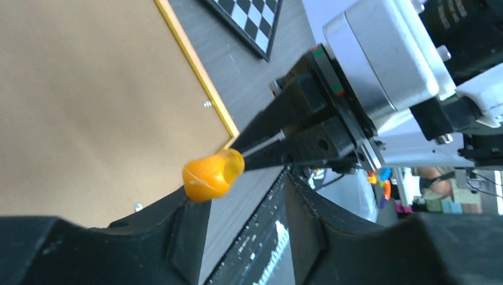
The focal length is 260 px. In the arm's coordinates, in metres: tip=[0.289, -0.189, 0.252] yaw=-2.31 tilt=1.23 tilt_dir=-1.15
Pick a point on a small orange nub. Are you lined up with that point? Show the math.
Small orange nub: at (210, 173)
Where the gripper would land if lowered straight down: (105, 181)
Error right in the picture ≈ -0.047 m (measured parallel to the ground, though from here the point appears right of the landing spot)
Error up in the picture ≈ -0.002 m
Picture right, in the arm's axes = (cos(yaw), sin(yaw)) = (cos(-2.31), sin(-2.31)) = (-0.674, -0.739)
Picture up, in the arm's axes = (-sin(yaw), cos(yaw)) = (0.739, -0.674)
Move = error right * picture right + error up * picture up = -0.047 * (-0.674, -0.739) + (-0.002) * (0.739, -0.674) = (0.030, 0.036) m
Goal = tip + move = (0.289, -0.189) + (0.030, 0.036) = (0.319, -0.153) m
Length of the move = sqrt(0.030^2 + 0.036^2) = 0.047 m
Lined up (within 0.02 m)? 0.047 >= 0.02, so no
